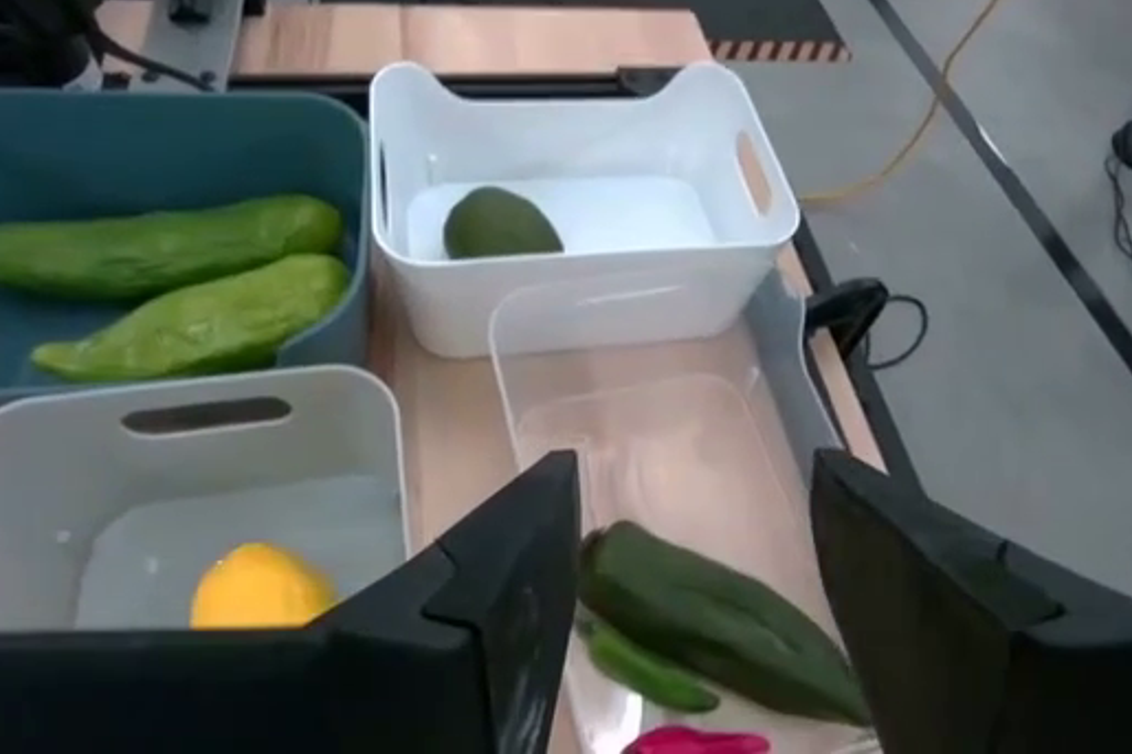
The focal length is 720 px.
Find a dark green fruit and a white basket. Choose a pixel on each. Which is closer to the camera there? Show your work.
Dark green fruit: at (495, 225), depth ≈ 35.3 cm
White basket: at (119, 480), depth ≈ 28.4 cm
Comparison: 28.4 < 35.3
Closer: white basket
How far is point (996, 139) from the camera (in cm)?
206.7
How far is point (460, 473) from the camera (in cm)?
33.4
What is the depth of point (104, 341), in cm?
29.1
